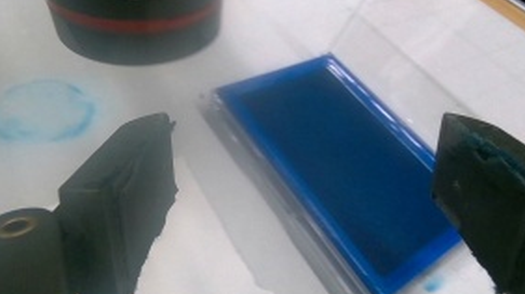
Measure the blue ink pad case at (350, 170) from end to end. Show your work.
Physical size ~ 13.0 cm
Endpoints: (283, 70), (419, 272)
Apparent size = sqrt((419 - 283)**2 + (272 - 70)**2) = 244 px
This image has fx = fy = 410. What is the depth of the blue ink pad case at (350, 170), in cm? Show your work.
Distance from the camera = focal length * physical size / apparent size = 410 * 13.0 / 244 = 21.8 cm
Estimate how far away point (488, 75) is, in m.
0.31
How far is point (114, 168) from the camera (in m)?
0.07
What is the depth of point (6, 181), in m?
0.18
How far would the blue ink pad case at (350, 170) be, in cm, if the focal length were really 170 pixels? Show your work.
Distance from the camera = focal length * physical size / apparent size = 170 * 13.0 / 244 = 9.1 cm
